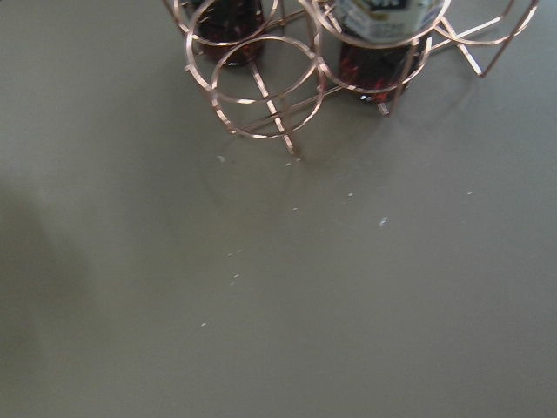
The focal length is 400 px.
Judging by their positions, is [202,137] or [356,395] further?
[202,137]

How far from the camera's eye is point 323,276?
13.21 inches

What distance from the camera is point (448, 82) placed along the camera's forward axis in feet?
1.177

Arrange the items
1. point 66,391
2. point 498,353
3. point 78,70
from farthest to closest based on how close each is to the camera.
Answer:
point 78,70
point 66,391
point 498,353

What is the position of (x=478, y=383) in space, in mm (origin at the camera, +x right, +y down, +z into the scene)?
(152, 131, 308)

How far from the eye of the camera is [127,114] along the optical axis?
1.274 feet

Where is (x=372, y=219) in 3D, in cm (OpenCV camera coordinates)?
(7.9, 0.6, 34.2)

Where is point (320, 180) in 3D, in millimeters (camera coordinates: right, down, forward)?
(36, -27, 354)

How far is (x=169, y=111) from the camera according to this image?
0.384 meters

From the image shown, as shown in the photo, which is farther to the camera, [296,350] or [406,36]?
[296,350]

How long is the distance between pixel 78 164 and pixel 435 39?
351 mm

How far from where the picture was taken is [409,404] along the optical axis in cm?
30.9

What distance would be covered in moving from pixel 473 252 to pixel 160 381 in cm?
27.6

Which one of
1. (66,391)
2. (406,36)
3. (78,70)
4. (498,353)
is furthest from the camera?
(78,70)

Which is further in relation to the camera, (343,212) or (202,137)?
(202,137)

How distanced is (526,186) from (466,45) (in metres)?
0.137

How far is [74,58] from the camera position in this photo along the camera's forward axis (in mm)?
408

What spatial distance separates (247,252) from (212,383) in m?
0.110

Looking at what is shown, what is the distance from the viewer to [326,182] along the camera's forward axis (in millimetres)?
353

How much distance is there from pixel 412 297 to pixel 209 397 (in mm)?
182

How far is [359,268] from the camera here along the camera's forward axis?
1.095 ft

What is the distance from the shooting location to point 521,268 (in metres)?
0.321

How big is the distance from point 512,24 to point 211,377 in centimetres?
40.5
